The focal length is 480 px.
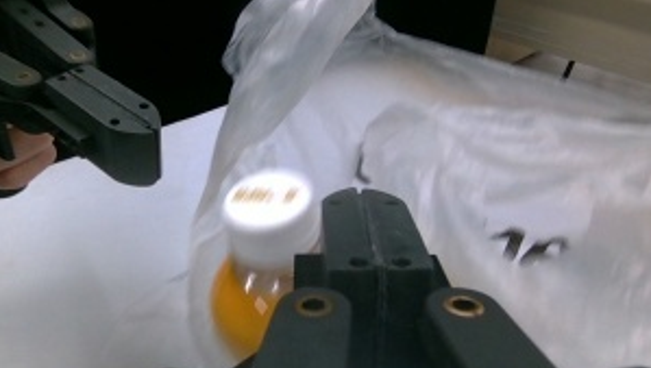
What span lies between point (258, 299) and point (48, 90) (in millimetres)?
101

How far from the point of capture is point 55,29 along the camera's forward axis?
0.181 metres

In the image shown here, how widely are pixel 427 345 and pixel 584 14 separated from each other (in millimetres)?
1514

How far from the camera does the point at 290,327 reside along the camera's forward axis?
65 mm

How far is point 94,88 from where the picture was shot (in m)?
0.167

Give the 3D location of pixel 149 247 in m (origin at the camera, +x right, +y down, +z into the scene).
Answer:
(-0.146, 0.052, 0.387)

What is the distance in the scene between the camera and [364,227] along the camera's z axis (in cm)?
9.6

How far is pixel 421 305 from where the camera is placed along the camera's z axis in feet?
0.260

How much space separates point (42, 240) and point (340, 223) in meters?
0.401

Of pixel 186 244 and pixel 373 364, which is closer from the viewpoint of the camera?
pixel 373 364

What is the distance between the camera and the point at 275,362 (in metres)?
0.058

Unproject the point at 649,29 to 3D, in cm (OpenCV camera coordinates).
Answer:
(81.8, -39.0, 121.5)

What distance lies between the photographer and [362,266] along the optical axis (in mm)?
84

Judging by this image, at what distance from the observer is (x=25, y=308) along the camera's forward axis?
0.348 meters

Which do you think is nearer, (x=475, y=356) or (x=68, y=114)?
(x=475, y=356)

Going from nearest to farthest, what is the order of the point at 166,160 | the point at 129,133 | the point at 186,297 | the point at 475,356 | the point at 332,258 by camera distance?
the point at 475,356
the point at 332,258
the point at 129,133
the point at 186,297
the point at 166,160

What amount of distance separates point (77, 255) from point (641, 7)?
138.3 cm

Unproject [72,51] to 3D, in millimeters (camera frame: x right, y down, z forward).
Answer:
(-94, -49, 175)

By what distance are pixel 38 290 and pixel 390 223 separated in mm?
362

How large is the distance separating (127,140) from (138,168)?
0.041 feet

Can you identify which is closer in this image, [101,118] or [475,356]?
[475,356]

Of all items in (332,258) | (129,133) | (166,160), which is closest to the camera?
(332,258)

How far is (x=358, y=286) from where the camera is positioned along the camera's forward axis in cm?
8.0
